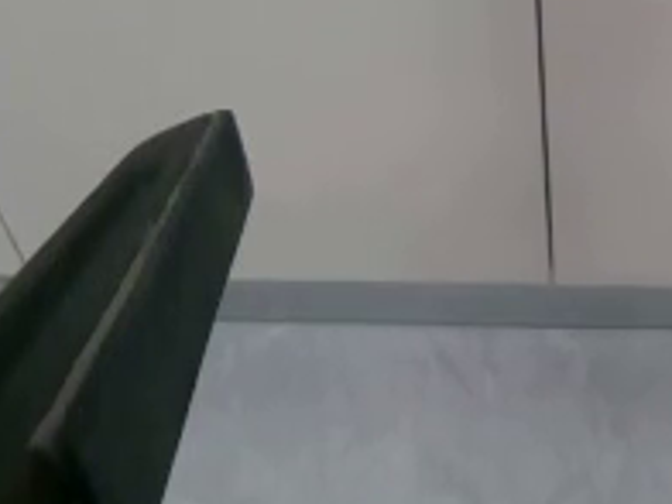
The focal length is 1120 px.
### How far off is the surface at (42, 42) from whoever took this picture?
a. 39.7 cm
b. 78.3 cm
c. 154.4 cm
b

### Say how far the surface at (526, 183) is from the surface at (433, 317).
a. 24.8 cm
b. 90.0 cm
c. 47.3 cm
a

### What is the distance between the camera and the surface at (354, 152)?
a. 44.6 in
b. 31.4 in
b

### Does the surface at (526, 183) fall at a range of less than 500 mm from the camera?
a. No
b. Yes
a

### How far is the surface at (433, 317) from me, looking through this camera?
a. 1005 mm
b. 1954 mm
a

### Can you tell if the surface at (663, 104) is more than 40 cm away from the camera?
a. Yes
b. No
a

